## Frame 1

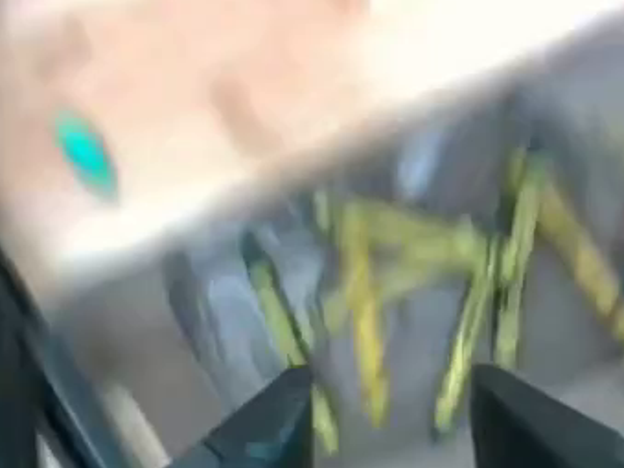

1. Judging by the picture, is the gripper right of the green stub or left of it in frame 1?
Right
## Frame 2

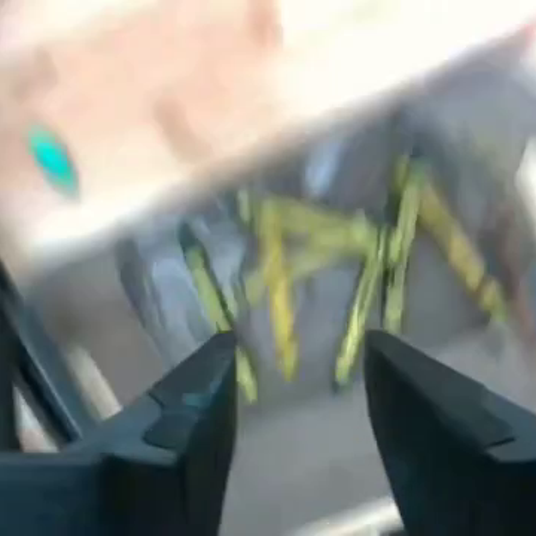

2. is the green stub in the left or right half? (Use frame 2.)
Left
